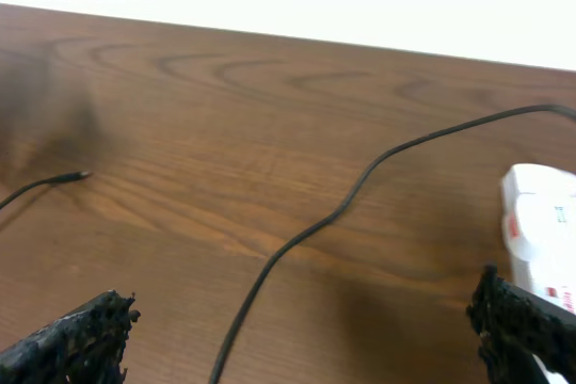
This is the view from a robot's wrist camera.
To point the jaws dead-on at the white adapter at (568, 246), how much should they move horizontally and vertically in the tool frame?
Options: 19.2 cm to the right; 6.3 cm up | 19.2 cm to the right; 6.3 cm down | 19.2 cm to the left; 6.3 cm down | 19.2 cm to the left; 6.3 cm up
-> 19.2 cm to the right; 6.3 cm down
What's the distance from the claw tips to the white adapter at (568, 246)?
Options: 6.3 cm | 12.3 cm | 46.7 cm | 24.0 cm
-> 24.0 cm
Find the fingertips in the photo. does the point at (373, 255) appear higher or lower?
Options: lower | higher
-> higher
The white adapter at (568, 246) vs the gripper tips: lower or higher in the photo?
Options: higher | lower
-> higher
